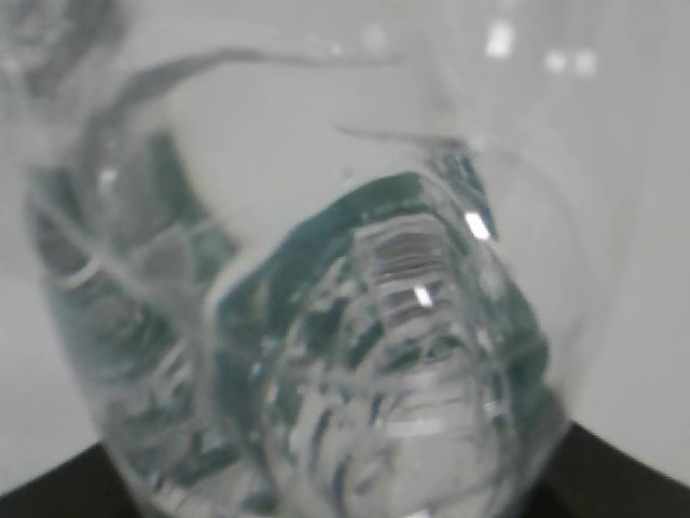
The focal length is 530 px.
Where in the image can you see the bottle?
[323,355]

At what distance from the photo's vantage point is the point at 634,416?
34.8 cm
